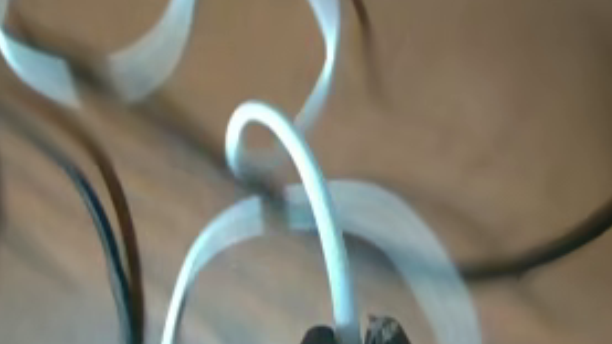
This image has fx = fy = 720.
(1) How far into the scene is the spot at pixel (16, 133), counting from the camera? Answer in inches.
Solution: 10.6 inches
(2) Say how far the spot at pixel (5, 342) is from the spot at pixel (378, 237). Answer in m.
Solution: 0.137 metres
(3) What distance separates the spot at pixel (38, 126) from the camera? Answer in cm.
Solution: 26.8 centimetres
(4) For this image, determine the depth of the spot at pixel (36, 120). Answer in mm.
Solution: 269 millimetres
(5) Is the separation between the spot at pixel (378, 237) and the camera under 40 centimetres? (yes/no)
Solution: Yes
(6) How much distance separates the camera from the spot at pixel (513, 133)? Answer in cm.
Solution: 23.7 centimetres
